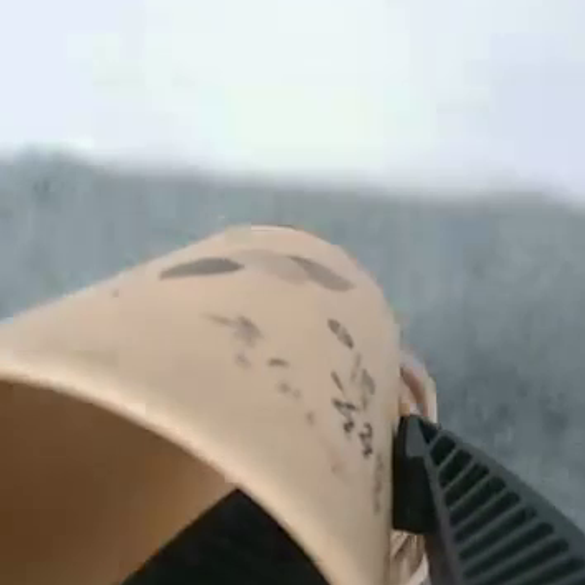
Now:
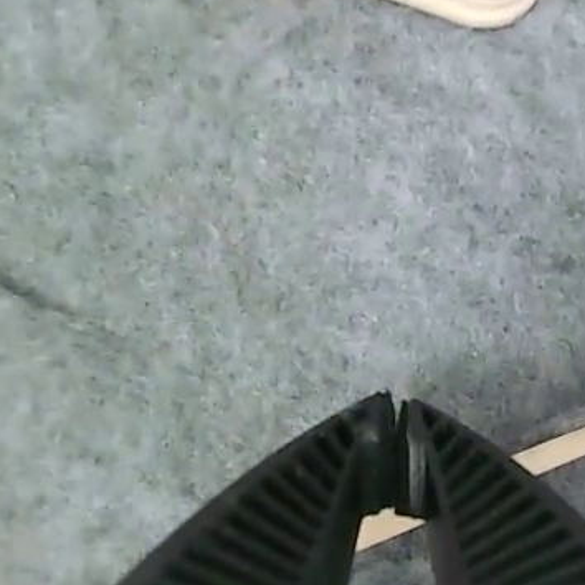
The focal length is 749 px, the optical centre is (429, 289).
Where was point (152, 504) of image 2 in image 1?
out of view
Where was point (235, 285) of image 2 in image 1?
out of view
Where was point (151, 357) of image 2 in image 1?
out of view
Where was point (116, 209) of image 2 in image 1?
out of view
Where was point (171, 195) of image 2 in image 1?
out of view
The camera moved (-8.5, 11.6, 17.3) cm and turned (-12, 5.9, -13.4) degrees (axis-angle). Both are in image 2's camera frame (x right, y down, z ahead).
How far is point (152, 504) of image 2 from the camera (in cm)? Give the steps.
In image 1: out of view, so can't triangulate
Depth by eye ≈ 14.3 cm
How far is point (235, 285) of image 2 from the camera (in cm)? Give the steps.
In image 1: out of view, so can't triangulate
Depth by eye ≈ 15.6 cm
